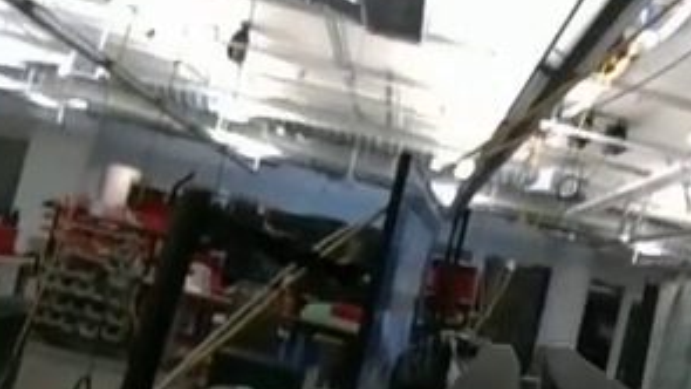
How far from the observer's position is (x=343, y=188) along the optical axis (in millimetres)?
5080

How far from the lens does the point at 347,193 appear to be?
5.070 metres

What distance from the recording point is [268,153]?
5.155 metres

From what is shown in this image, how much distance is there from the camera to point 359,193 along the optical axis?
5.062m

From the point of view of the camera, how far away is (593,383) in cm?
8.5

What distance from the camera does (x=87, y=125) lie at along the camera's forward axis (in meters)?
5.236

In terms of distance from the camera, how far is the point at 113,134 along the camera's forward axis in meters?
5.235

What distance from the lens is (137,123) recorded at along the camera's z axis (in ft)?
17.164

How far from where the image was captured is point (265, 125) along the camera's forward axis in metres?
5.147
